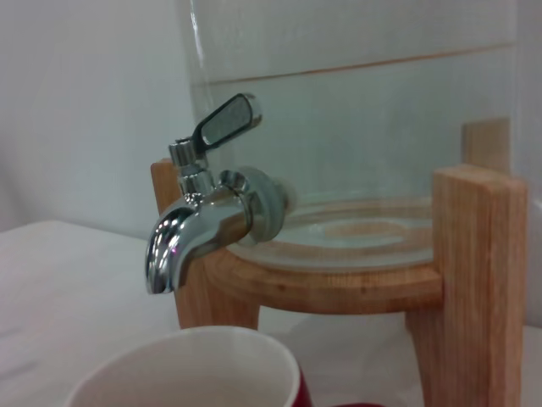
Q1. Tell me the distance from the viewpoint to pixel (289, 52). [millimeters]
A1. It's about 196 mm away.

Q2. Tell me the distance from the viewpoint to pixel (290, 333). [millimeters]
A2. It's about 374 mm away.

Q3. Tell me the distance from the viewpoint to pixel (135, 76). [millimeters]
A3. It's about 535 mm away.

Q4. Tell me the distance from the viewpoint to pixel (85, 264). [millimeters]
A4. It's about 574 mm away.

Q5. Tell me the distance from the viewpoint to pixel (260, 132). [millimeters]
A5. It's about 206 mm away.

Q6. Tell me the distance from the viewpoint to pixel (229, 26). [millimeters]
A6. It's about 207 mm away.

